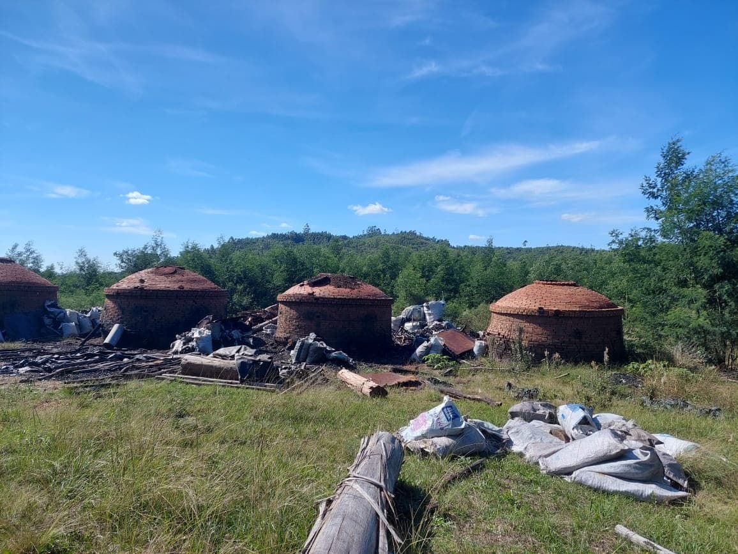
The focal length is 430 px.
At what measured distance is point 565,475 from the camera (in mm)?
4191

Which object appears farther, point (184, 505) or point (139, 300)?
point (139, 300)

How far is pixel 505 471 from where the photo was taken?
14.0ft

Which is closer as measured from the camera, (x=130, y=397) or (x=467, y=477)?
(x=467, y=477)

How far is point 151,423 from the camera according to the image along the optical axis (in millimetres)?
4195

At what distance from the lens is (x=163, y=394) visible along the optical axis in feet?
22.0

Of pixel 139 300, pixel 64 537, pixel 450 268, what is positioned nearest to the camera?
pixel 64 537

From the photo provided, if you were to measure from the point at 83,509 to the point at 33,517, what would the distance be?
26 centimetres

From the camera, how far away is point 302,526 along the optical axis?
2.81 meters

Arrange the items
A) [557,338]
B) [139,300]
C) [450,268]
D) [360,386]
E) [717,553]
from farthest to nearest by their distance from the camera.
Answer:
1. [450,268]
2. [139,300]
3. [557,338]
4. [360,386]
5. [717,553]

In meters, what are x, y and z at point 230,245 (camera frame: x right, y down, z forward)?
(-10.54, -2.39, 33.09)

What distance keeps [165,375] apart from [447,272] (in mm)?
18998

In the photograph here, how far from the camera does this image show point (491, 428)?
518cm

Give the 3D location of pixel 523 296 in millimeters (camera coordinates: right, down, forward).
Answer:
(3950, 505, 11070)

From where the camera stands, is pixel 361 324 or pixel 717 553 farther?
pixel 361 324

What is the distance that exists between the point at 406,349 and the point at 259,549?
10473mm

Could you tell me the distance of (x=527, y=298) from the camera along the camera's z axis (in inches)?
430

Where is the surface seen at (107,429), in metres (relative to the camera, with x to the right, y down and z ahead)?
(-2.42, 1.41, 4.02)

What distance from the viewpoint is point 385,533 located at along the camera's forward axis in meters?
2.54

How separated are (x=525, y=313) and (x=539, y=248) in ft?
192

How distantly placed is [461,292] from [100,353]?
1728 centimetres

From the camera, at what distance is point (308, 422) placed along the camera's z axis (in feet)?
18.2

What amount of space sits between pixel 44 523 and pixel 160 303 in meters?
11.2
